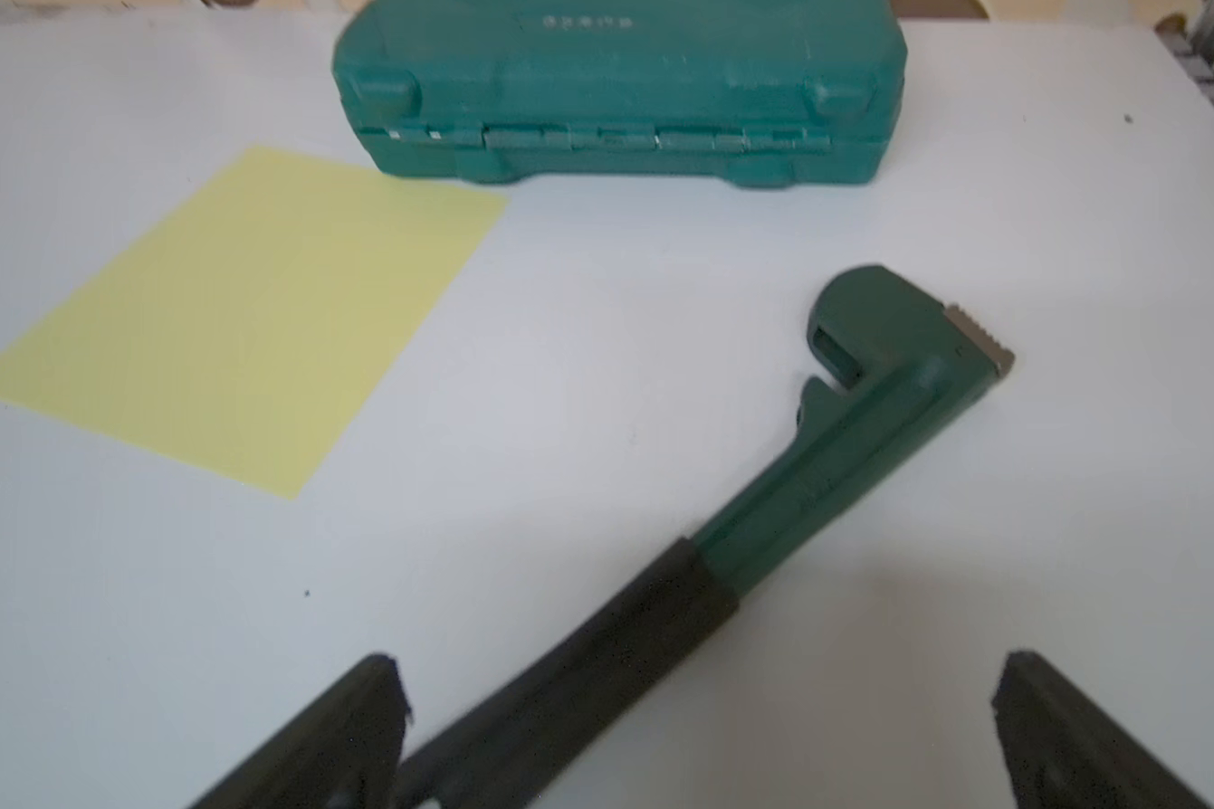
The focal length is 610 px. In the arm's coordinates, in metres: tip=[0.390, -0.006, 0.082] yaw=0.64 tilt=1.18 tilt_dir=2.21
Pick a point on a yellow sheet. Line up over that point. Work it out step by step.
Yellow sheet: at (217, 352)
Spot straight below the gripper: (699, 774)
Gap right in the picture ≈ -0.181 m
Gap up in the picture ≈ 0.124 m
Picture right, in the arm's axes = (cos(yaw), sin(yaw)) = (cos(0.64), sin(0.64)) = (0.802, 0.597)
Picture up, in the arm's axes = (-sin(yaw), cos(yaw)) = (-0.597, 0.802)
Move = gap right * picture right + gap up * picture up = -0.181 * (0.802, 0.597) + 0.124 * (-0.597, 0.802) = (-0.219, -0.009) m
New position = tip + move = (0.390, -0.006) + (-0.219, -0.009) = (0.171, -0.015) m
Length of the move = sqrt((-0.219)^2 + (-0.009)^2) = 0.219 m
Lined up to begin with (within 0.02 m)? 0.219 >= 0.02, so no
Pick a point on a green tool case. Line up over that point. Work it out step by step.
Green tool case: at (567, 47)
Spot straight below the gripper: (699, 774)
Gap right in the picture ≈ -0.056 m
Gap up in the picture ≈ 0.233 m
Picture right, in the arm's axes = (cos(yaw), sin(yaw)) = (cos(0.64), sin(0.64)) = (0.802, 0.597)
Picture up, in the arm's axes = (-sin(yaw), cos(yaw)) = (-0.597, 0.802)
Move = gap right * picture right + gap up * picture up = -0.056 * (0.802, 0.597) + 0.233 * (-0.597, 0.802) = (-0.184, 0.153) m
New position = tip + move = (0.390, -0.006) + (-0.184, 0.153) = (0.206, 0.147) m
Length of the move = sqrt((-0.184)^2 + 0.153^2) = 0.239 m
Lined up to begin with (within 0.02 m)? 0.239 >= 0.02, so no
